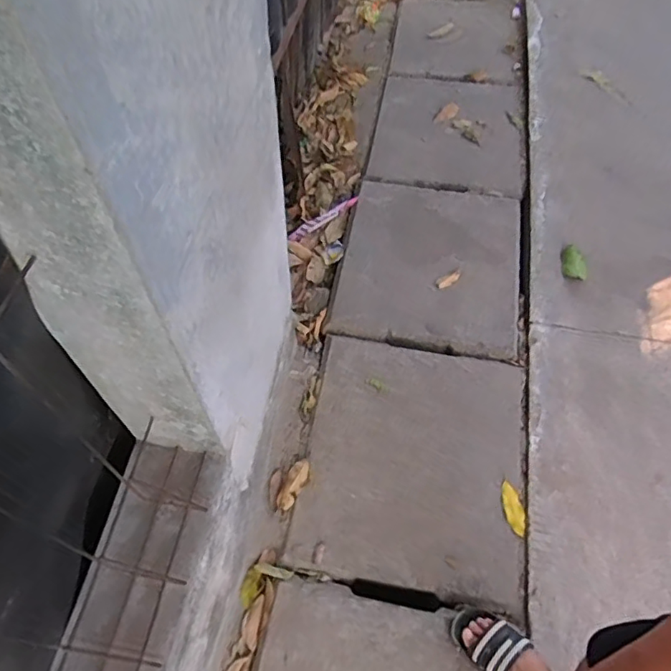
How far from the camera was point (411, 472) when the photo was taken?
1.29 metres

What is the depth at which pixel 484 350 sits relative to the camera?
1.47m

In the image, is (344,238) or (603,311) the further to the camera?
(344,238)

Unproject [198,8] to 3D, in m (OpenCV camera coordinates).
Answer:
(-0.127, -0.302, 0.515)

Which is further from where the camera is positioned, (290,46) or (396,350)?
(290,46)

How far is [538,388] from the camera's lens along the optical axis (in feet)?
4.61

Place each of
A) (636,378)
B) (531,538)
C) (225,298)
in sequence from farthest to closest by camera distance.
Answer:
(636,378) > (531,538) > (225,298)

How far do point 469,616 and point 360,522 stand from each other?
0.29 meters

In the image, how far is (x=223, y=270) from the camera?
71.5 centimetres

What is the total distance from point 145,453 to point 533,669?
801mm

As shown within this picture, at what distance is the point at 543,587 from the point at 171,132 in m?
1.13

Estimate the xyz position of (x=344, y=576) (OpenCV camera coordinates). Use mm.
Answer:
(19, 519, 1198)

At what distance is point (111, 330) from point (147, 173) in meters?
0.19

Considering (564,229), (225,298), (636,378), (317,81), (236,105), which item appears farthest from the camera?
(317,81)

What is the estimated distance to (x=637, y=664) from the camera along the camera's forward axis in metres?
0.40

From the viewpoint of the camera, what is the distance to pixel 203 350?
2.217 feet

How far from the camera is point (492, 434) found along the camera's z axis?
1346 mm

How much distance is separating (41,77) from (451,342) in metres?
1.26

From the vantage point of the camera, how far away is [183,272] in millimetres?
583

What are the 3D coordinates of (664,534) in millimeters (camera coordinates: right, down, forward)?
(716, 433, 1213)

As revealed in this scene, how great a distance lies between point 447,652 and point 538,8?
93.35 inches

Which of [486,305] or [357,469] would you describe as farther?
[486,305]

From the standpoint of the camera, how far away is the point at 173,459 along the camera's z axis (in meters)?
0.87
